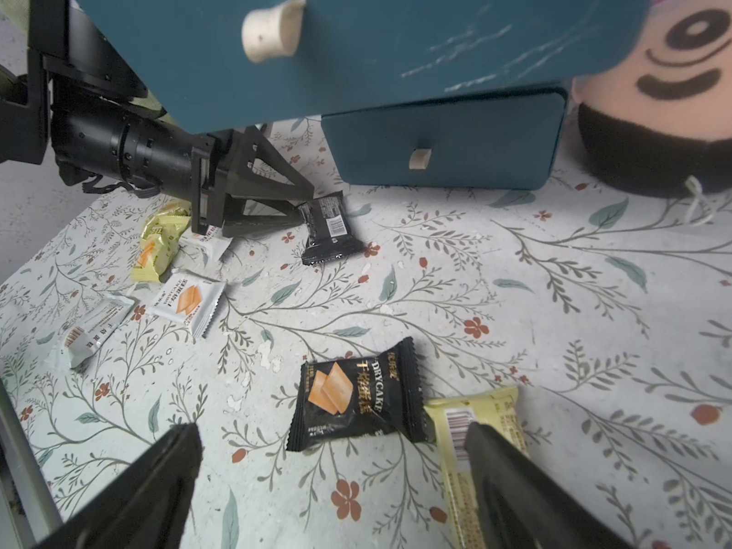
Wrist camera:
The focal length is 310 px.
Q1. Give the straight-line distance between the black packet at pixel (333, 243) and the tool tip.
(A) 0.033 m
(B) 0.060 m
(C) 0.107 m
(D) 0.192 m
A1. D

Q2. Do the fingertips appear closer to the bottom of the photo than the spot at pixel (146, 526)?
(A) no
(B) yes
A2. A

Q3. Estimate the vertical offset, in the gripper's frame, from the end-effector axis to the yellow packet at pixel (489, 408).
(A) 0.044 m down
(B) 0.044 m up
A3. A

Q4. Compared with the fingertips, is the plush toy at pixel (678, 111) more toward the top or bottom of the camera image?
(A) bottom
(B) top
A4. B

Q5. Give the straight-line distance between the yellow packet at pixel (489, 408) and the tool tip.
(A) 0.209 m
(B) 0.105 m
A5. B

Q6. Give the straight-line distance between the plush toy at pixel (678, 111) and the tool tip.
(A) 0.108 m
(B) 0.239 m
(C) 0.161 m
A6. B

